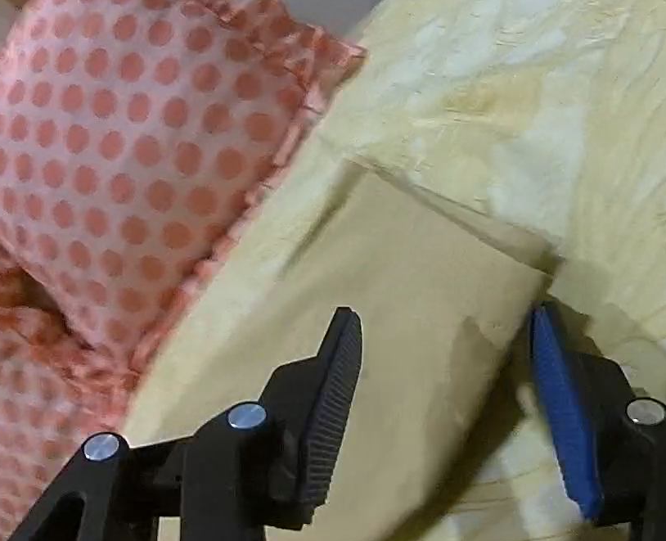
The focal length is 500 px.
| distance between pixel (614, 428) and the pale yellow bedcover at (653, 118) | 10 centimeters |
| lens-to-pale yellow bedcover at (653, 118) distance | 13 centimeters |
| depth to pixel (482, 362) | 13 centimeters |
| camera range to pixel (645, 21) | 15 centimeters |
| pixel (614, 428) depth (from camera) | 7 centimeters |
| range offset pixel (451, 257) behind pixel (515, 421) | 4 centimeters |
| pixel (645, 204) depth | 12 centimeters |
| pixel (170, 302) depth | 52 centimeters |
